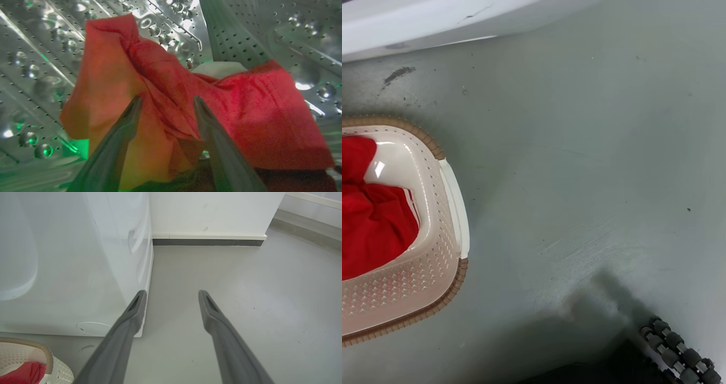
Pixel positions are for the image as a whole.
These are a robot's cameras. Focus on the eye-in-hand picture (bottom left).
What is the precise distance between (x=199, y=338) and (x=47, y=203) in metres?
0.477

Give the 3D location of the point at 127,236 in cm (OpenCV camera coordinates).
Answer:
(-8.9, -10.5, 27.7)

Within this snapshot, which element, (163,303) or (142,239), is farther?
(163,303)

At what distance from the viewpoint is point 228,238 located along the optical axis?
78.9cm

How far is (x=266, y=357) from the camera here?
0.409 m

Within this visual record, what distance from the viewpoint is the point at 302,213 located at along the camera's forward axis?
3.468 ft

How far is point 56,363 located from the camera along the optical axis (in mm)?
281

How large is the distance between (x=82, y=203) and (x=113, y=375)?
0.532ft

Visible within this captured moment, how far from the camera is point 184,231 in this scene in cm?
77.6

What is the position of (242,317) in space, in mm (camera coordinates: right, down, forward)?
(282, 123, 507)

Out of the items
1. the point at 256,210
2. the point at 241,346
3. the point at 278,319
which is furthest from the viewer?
the point at 256,210

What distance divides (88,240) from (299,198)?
157.7 centimetres

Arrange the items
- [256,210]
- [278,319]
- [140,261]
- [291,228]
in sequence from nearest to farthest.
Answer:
1. [140,261]
2. [278,319]
3. [256,210]
4. [291,228]

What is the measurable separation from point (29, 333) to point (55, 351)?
0.357ft

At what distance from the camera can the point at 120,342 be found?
68 mm

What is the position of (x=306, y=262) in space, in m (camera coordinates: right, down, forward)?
(0.802, -0.137, 0.735)

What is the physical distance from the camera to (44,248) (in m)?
0.172

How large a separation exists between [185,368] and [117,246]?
38.2 centimetres

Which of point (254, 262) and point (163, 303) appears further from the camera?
point (254, 262)

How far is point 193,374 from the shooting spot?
38.1 centimetres

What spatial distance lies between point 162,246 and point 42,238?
28.29 inches

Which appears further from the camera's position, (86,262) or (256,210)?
(256,210)

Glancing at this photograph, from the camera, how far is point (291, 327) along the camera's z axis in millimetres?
477
